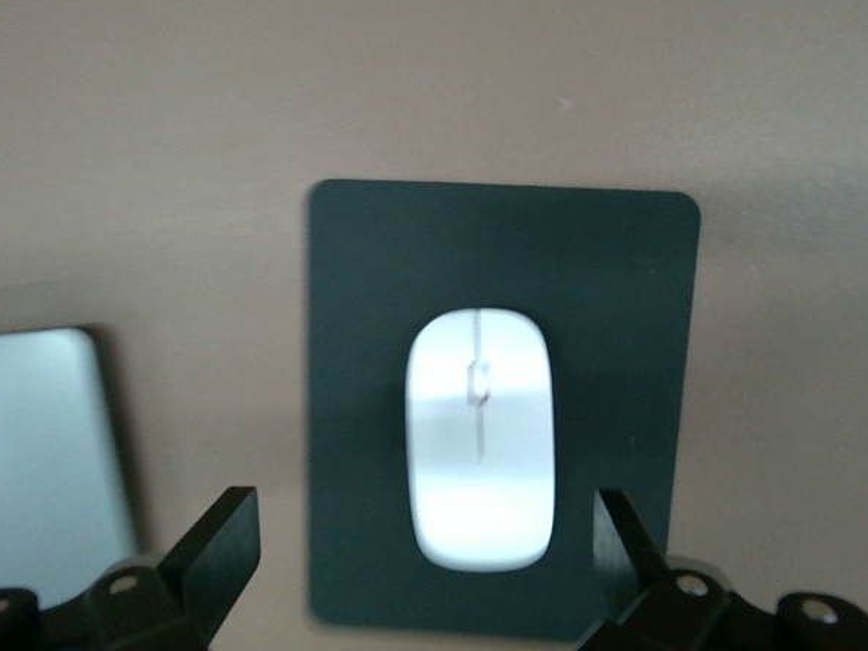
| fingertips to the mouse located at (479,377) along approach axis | 6 cm. |
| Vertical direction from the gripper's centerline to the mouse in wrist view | Up. |
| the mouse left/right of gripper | Right. |
